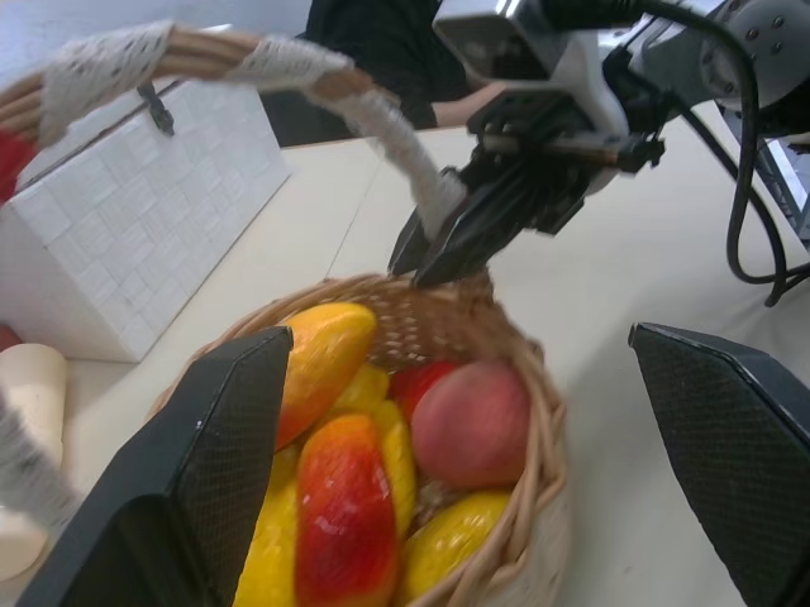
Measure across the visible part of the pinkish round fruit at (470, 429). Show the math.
Actual size ≈ 6.0 cm
Opposite edges: (470, 363), (470, 488)
Size in the image = 488 - 363 = 125 px
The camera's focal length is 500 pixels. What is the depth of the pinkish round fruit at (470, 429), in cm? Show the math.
Depth = focal length * actual size / size in the image = 500 * 6.0 / 125 = 24.0 cm
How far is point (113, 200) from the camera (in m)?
0.399
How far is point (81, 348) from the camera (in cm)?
44.3
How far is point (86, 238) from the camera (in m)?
0.384
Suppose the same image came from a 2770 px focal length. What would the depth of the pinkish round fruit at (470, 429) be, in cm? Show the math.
Depth = focal length * actual size / size in the image = 2770 * 6.0 / 125 = 133.0 cm
